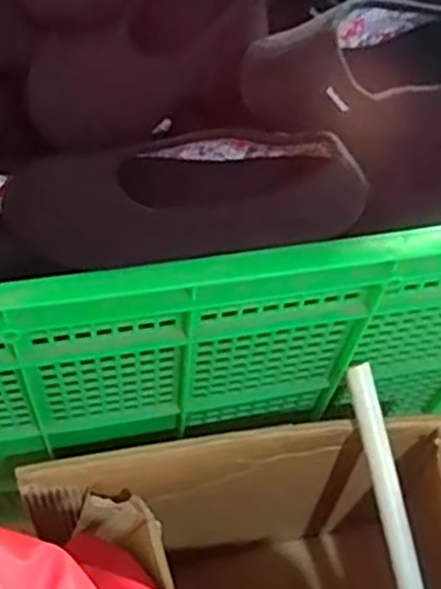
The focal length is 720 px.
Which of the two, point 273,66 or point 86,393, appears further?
point 86,393

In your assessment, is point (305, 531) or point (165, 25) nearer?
point (165, 25)

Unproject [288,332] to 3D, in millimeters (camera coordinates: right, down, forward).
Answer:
(59, 35, 646)

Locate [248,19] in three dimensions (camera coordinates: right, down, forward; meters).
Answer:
(0.017, -0.189, 0.530)

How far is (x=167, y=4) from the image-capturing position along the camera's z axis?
0.517m

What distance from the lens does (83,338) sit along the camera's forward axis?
1.898 ft

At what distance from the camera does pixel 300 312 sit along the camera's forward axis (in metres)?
0.619

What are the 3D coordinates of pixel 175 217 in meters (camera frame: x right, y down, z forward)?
(-0.033, -0.053, 0.515)

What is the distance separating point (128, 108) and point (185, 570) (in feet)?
2.165

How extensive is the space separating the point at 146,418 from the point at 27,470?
12.9 centimetres

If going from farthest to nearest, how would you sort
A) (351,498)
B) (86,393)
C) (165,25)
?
(351,498) > (86,393) > (165,25)

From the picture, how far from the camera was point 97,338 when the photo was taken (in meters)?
0.582

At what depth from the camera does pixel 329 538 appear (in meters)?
0.944

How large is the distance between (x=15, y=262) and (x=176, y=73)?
0.175 metres

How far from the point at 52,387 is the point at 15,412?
5.6cm

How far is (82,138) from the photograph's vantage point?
53.8 cm

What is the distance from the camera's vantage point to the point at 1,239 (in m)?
0.507

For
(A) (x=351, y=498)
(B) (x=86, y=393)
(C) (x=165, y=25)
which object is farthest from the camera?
(A) (x=351, y=498)

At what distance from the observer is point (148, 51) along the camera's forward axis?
20.15 inches

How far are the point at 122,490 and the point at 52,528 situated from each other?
3.71 inches

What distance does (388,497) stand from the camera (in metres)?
0.698

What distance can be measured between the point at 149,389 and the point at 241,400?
107 mm
